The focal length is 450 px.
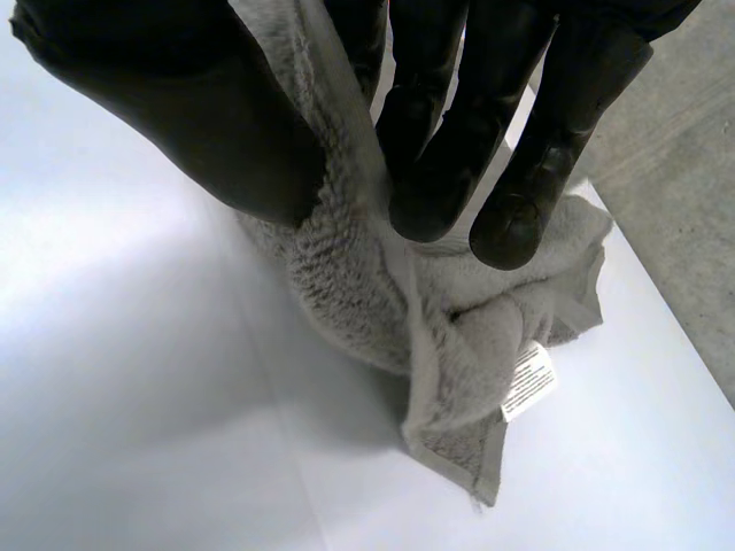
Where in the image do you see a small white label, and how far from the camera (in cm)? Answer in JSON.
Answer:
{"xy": [528, 382], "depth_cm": 35.5}

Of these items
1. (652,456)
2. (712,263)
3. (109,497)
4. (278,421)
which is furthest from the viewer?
(712,263)

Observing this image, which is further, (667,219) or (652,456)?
(667,219)

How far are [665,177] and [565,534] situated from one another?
0.441 m

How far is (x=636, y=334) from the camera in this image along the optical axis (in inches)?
18.85

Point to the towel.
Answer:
(368,287)

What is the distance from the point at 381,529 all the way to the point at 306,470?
2.16 inches

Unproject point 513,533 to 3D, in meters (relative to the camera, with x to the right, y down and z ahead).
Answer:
(0.097, 0.169, 0.289)

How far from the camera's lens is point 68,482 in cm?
19.1

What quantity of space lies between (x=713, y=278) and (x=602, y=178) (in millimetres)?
177

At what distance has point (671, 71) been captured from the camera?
529 millimetres

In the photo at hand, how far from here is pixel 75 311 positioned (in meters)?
0.217

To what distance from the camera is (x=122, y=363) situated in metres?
0.217

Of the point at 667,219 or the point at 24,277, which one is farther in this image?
the point at 667,219

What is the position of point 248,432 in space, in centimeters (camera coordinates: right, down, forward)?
(-5.9, 8.2, 23.1)

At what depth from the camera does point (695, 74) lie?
1.683ft

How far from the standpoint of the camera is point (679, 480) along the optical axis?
15.80 inches

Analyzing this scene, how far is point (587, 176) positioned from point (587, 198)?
45mm

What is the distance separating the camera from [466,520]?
0.275m
